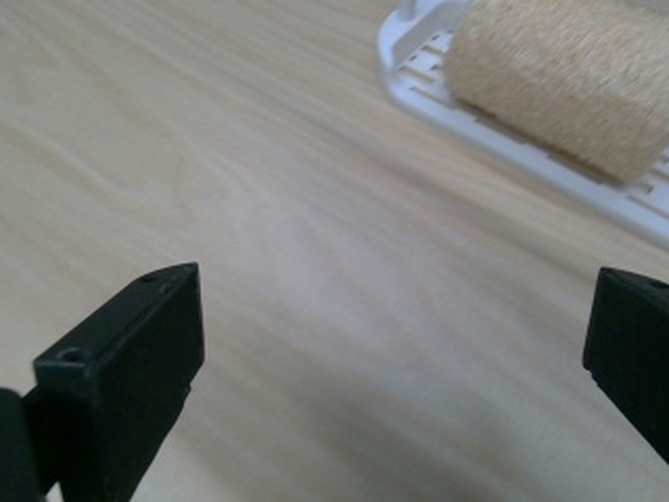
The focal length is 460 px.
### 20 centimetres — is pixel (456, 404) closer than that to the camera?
Yes.

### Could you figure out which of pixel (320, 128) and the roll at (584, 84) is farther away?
Pixel (320, 128) is further.

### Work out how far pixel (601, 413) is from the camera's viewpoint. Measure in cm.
Approximately 13 centimetres.

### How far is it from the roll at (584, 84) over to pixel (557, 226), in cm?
Roughly 5 centimetres in a straight line.

